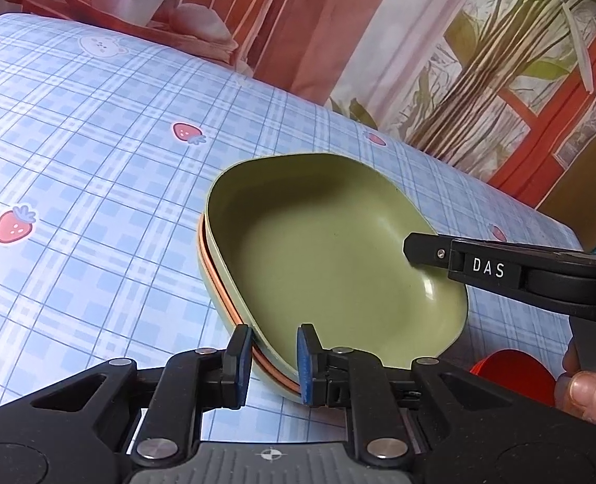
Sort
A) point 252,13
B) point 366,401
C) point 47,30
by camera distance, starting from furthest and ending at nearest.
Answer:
point 252,13
point 47,30
point 366,401

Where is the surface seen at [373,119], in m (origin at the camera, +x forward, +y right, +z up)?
(0.565, 0.116, 0.184)

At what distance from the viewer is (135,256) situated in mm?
221

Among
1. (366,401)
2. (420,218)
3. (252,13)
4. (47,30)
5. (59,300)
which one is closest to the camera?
(366,401)

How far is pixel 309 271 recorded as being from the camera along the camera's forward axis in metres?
0.22

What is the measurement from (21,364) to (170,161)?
0.18 meters

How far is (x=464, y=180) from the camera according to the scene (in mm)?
490

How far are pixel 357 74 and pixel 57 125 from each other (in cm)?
40.5

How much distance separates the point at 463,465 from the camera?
5.3 cm

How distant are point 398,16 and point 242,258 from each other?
0.42m

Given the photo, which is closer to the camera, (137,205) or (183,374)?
(183,374)

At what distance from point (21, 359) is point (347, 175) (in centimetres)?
22.6

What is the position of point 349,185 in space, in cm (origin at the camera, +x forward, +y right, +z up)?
(26.0, 3.5, 3.8)

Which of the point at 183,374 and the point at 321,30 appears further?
the point at 321,30

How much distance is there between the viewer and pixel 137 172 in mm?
262

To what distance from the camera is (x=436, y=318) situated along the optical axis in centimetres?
22.4

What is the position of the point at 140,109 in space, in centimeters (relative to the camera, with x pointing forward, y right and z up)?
(30.7, -13.6, 11.6)

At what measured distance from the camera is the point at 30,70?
0.28m

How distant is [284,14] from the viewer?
46.4 cm

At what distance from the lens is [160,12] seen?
0.46m

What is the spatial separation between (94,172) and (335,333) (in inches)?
7.66

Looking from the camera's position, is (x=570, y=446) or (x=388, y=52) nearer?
(x=570, y=446)

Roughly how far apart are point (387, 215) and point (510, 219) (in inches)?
12.63
